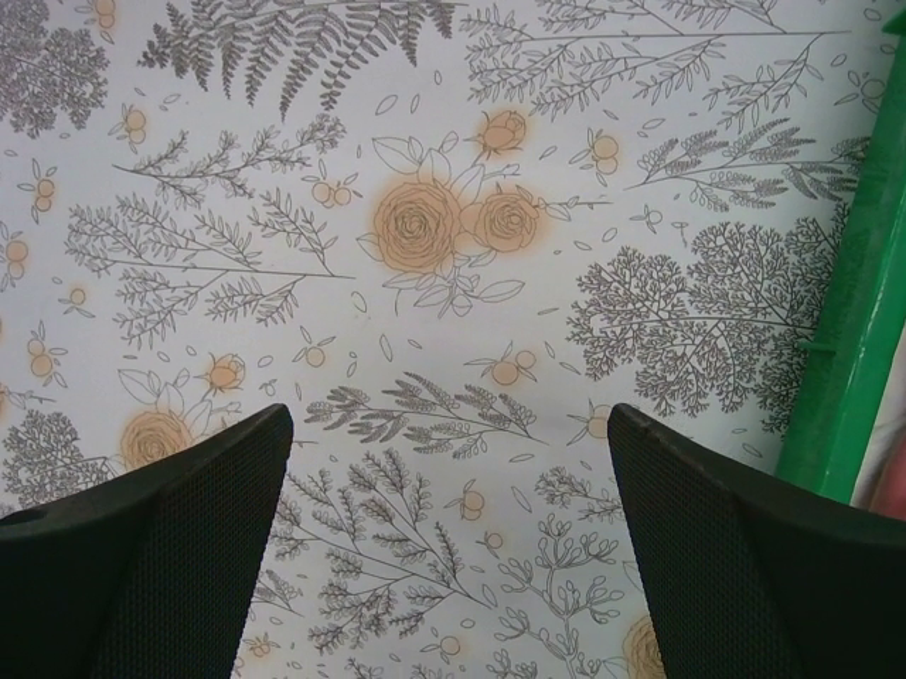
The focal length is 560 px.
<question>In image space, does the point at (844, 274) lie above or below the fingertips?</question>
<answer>Above.</answer>
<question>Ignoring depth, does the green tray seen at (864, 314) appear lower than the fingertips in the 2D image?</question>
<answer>No.</answer>
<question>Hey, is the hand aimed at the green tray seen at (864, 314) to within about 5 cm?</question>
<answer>No.</answer>
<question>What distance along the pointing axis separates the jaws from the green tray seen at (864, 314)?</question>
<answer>3.7 cm.</answer>
